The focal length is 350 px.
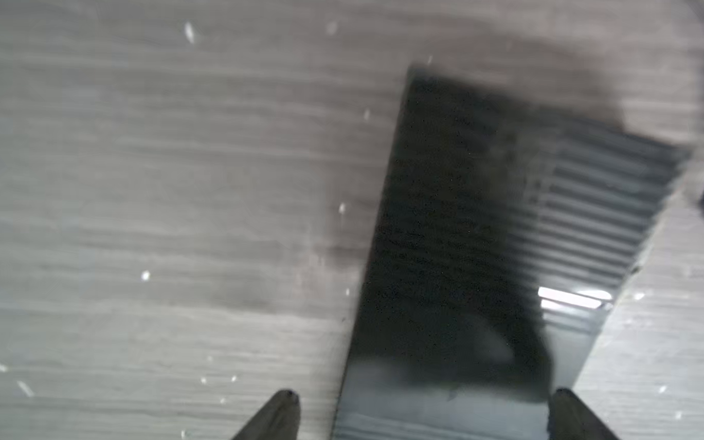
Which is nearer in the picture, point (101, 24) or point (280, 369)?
point (101, 24)

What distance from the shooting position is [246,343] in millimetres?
132

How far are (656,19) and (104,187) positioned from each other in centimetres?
16.3

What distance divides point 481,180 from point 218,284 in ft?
0.305

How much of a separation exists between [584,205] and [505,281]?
0.025 meters

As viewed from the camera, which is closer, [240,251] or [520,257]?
[520,257]

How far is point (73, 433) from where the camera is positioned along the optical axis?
0.158 m

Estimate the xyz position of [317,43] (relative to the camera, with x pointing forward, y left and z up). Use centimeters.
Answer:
(9.5, 0.8, 4.4)

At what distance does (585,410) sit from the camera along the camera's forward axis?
0.073 metres

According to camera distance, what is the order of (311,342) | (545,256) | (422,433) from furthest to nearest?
(311,342) → (422,433) → (545,256)

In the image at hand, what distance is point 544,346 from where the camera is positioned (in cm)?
8.6

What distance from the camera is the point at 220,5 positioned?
0.096m

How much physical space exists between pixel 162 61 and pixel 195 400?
0.111 metres

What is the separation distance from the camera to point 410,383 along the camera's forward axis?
3.77 inches

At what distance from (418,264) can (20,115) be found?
4.60 inches

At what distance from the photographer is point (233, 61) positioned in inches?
3.95

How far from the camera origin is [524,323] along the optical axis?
8.4cm

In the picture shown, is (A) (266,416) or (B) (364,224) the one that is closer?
(A) (266,416)

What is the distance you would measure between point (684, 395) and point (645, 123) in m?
0.106

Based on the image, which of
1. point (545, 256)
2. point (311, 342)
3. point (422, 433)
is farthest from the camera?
point (311, 342)

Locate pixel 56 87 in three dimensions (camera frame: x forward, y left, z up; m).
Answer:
(0.111, 0.078, 0.033)

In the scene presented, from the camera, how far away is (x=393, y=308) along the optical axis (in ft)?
0.289

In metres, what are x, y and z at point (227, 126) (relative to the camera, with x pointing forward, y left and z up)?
(0.107, 0.034, 0.025)
